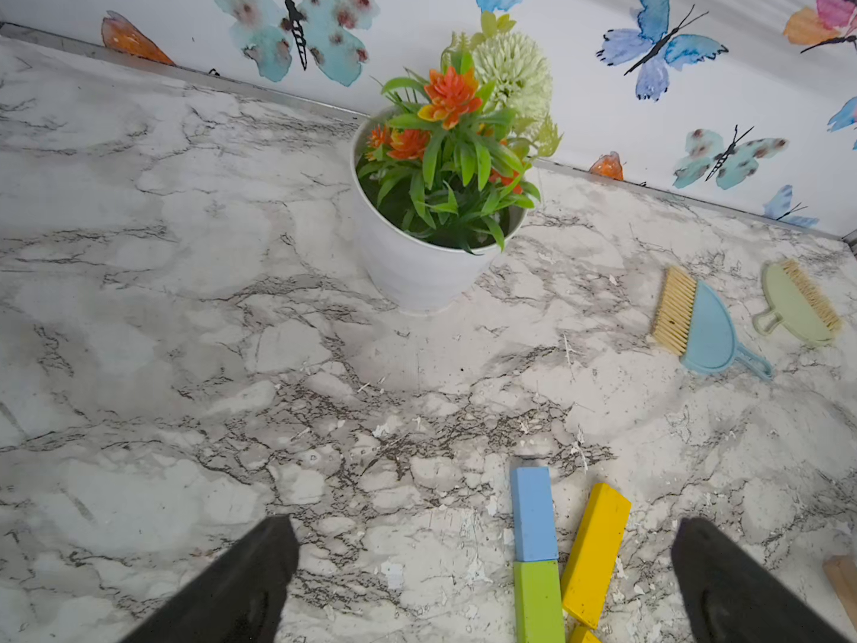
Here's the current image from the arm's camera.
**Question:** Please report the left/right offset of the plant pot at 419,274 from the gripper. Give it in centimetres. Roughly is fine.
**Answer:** Approximately 4 cm left.

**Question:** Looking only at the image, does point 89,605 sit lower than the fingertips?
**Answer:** Yes.

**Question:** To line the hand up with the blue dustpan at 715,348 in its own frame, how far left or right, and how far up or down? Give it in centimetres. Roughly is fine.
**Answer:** Shift 27 cm right and 16 cm down.

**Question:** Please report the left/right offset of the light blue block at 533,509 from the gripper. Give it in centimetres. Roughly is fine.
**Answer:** Approximately 4 cm right.

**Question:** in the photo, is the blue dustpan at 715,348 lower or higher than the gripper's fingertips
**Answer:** In the photo, the blue dustpan at 715,348 appears higher than the gripper's fingertips.

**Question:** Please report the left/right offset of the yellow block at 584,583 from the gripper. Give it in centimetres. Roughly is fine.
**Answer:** Approximately 8 cm right.

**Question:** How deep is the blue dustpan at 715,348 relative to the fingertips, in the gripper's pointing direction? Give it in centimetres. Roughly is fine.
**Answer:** Approx. 32 cm.

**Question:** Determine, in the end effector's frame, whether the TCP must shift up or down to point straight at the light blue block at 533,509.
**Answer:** Move the gripper down.

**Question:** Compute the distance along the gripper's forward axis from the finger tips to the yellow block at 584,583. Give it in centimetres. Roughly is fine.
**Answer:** That'd be 11 cm.

